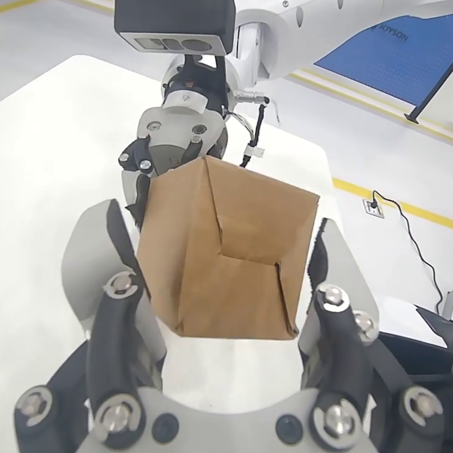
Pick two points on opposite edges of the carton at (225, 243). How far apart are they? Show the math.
Real span ≈ 8.0 cm
Endpoints: (208, 338), (239, 167)
Span in the image = √((239 − 208)² + (338 − 167)²) = 174 px
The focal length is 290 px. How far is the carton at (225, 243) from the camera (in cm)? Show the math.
Depth = focal length × real span ÷ span in the image = 290 × 8.0 ÷ 174 = 13.3 cm
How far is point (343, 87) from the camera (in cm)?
299.1
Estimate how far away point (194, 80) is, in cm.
25.4
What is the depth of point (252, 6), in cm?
28.2
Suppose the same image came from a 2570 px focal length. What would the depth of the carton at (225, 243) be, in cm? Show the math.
Depth = focal length × real span ÷ span in the image = 2570 × 8.0 ÷ 174 = 118.2 cm
